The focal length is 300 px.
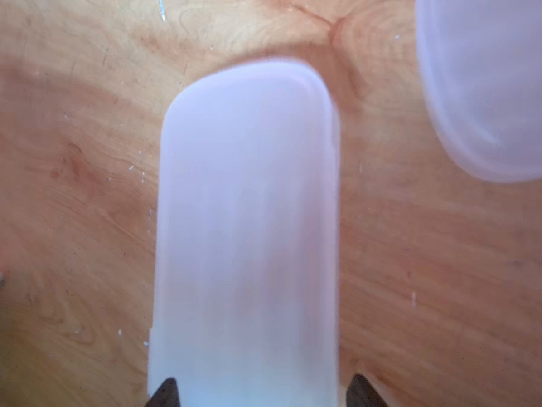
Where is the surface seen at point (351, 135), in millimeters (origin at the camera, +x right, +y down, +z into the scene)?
(29, -23, 114)

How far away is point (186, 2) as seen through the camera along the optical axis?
15.7 cm

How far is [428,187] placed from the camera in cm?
10.1

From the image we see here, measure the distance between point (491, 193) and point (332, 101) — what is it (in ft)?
0.197

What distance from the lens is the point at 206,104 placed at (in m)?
0.141

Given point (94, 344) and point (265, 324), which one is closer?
point (265, 324)

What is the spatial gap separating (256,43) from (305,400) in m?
0.136

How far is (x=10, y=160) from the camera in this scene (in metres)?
0.214

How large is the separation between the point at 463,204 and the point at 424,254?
19 millimetres

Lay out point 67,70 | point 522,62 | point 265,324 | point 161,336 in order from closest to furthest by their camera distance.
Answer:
point 522,62 → point 265,324 → point 161,336 → point 67,70

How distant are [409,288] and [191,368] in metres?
0.095

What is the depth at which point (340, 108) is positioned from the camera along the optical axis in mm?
117

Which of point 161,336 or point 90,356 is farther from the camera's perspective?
point 90,356

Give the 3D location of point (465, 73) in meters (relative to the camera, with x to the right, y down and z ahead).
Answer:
(0.060, -0.037, 0.097)

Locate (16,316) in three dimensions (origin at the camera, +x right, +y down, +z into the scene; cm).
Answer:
(-16.5, 6.9, 19.1)

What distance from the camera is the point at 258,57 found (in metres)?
0.135

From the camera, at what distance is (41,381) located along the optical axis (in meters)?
0.174

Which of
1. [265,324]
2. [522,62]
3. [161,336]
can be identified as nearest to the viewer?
[522,62]

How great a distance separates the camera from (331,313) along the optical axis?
0.108 m

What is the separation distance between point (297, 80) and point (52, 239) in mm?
171

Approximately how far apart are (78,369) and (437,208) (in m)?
0.191

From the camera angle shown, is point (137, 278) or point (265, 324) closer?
point (265, 324)

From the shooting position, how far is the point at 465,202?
0.096 m
